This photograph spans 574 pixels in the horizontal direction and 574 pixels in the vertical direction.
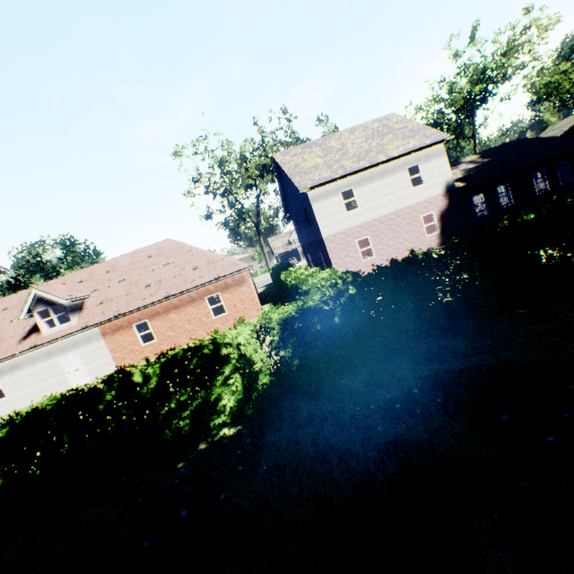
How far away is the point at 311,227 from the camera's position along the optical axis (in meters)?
22.0

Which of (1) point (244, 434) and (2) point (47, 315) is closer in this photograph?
(1) point (244, 434)

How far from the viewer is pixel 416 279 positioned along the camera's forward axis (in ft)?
24.2

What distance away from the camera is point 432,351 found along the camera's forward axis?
7.10 meters

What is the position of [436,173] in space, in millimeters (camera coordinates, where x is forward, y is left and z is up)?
(20188, -10504, 7980)

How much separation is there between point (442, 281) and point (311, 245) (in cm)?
1713

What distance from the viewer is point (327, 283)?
29.8 feet

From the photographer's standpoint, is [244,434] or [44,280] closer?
[244,434]

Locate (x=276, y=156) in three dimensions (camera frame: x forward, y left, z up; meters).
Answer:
(23.50, 0.84, 10.69)

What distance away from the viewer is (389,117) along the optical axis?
79.3 feet

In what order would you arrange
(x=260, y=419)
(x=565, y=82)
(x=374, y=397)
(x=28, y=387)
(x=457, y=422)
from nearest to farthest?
1. (x=457, y=422)
2. (x=374, y=397)
3. (x=260, y=419)
4. (x=28, y=387)
5. (x=565, y=82)

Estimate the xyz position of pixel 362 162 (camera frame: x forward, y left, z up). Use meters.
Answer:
(19.83, -5.24, 8.58)

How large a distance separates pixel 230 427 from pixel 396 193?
1871 cm

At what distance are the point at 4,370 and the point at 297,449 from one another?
2252 cm

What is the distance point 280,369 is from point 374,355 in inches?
101

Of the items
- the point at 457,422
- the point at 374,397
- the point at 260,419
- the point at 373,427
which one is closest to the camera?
the point at 457,422

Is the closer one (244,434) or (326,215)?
(244,434)

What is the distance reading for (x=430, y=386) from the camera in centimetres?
582

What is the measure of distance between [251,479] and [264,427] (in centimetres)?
143

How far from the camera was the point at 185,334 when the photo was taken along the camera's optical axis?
63.5 ft

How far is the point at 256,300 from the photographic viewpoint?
2038cm

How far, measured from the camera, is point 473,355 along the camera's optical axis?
6293mm

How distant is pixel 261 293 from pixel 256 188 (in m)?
14.5
